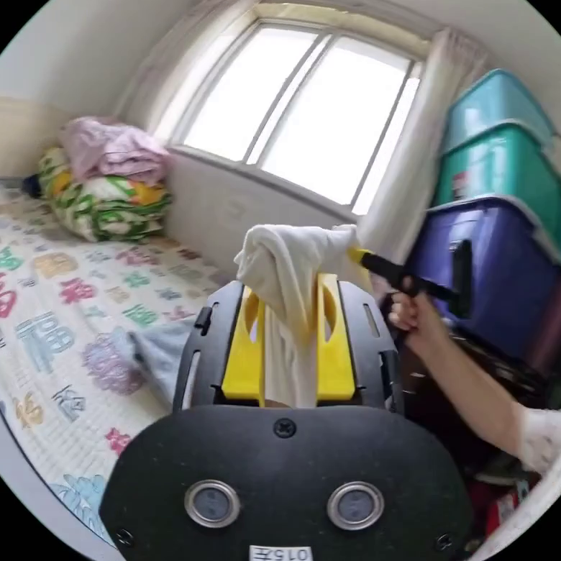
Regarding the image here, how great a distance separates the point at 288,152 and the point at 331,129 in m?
0.302

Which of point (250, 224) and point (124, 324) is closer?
point (124, 324)

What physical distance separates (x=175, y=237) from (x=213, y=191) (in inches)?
15.36

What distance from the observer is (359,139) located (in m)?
0.966

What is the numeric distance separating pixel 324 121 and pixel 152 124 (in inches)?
45.99

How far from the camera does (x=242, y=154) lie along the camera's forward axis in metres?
1.175

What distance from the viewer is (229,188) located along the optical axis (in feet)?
3.322

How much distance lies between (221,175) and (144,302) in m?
0.780

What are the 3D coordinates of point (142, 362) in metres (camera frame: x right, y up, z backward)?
(-0.296, -0.176, -0.355)

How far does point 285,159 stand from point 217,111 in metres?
0.715

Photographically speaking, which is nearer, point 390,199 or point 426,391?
point 426,391

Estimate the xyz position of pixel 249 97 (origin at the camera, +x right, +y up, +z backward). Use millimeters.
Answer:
(-231, 1271, -1049)

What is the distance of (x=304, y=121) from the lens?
1010mm

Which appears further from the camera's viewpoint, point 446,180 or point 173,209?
point 173,209

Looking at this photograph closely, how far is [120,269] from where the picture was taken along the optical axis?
0.667 m

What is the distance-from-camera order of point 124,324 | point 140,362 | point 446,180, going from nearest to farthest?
point 140,362 < point 124,324 < point 446,180

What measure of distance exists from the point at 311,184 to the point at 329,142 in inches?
11.31

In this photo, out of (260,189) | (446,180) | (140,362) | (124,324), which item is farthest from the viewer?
(260,189)

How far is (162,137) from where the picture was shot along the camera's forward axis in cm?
108.2

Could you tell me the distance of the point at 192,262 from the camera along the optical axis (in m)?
1.049

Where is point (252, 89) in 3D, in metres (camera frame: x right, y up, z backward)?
(-0.214, 1.335, -1.024)

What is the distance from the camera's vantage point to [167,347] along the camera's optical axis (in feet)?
1.260

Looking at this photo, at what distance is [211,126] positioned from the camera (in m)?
1.188
